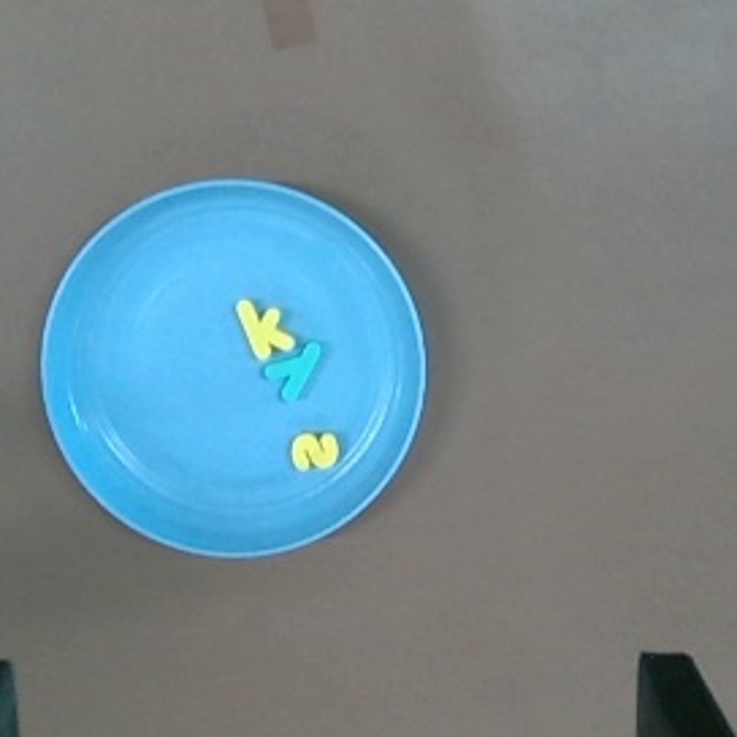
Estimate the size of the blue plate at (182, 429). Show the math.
Real size ≈ 19.8 cm
Edge pixels: (41, 369), (424, 369)
Size in pixels = 424 − 41 = 383 px
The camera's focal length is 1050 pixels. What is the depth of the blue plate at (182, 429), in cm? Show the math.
Distance = focal length × real size ÷ size in pixels = 1050 × 19.8 ÷ 383 = 54.3 cm
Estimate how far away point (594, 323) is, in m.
0.57
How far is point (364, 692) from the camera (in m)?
0.59
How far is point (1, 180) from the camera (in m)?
0.55
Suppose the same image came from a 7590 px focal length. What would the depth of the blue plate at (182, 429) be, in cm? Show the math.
Distance = focal length × real size ÷ size in pixels = 7590 × 19.8 ÷ 383 = 392.4 cm
